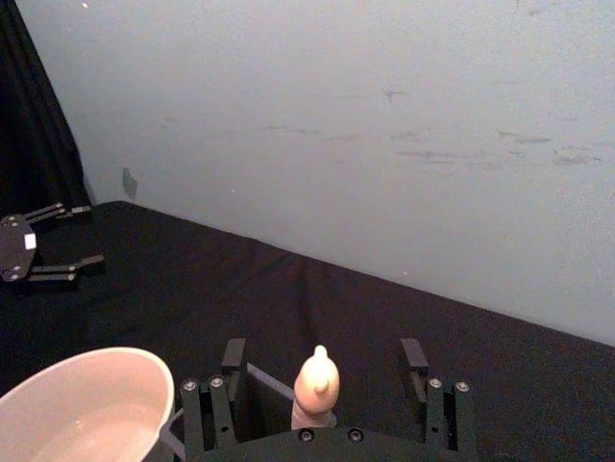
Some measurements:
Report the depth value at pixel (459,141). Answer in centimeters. 35.4 cm.
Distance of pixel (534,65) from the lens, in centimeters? 29.5 cm.
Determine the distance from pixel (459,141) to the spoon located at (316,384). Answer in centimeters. 29.5 cm.
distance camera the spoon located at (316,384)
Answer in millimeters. 135 mm.
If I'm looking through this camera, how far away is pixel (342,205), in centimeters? 47.2 cm.
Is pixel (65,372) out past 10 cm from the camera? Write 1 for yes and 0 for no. 1
